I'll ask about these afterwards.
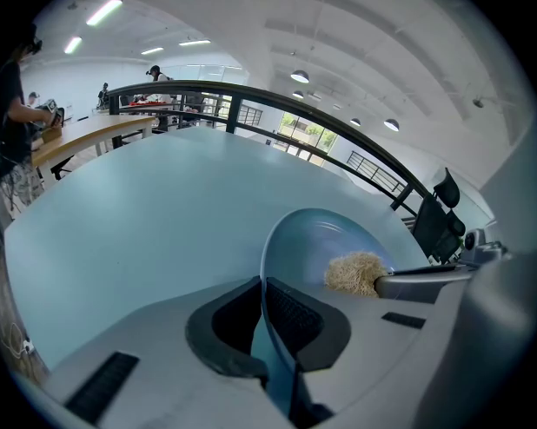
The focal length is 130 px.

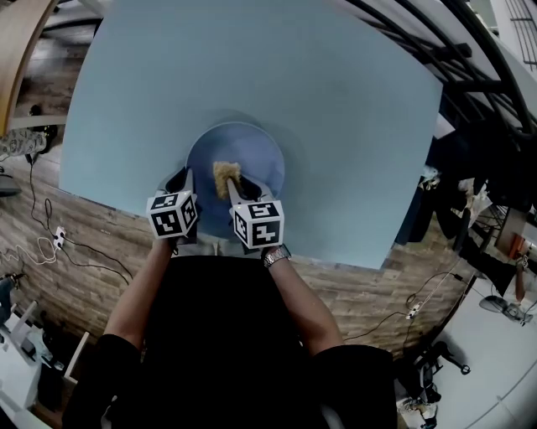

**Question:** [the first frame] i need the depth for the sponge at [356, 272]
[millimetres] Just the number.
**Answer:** 127

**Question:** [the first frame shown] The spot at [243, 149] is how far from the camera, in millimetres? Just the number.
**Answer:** 423

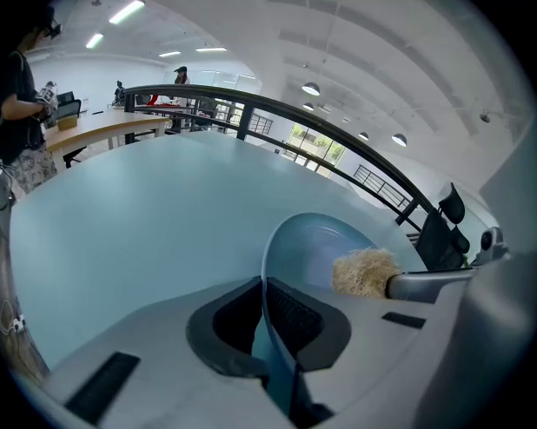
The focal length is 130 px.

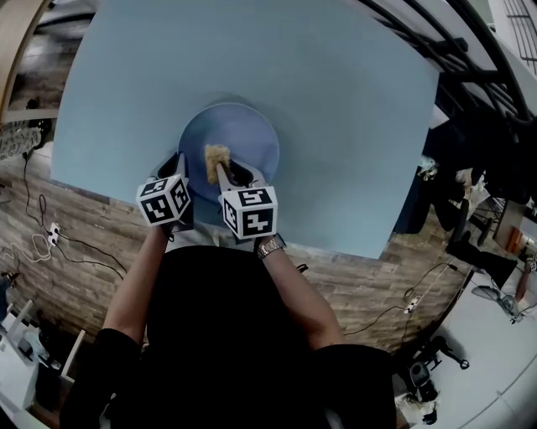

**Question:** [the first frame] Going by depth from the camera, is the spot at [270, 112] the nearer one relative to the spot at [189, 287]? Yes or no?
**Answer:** No

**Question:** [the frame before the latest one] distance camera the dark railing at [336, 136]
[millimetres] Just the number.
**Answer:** 640

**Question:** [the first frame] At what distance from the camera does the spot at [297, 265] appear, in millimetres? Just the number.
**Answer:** 149

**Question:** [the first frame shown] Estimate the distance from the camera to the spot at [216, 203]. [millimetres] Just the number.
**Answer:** 189

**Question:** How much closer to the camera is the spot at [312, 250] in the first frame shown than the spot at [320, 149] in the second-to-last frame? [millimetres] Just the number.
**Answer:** 5445

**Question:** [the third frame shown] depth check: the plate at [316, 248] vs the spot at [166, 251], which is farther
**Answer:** plate at [316, 248]

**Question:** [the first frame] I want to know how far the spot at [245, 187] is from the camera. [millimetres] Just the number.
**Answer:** 245

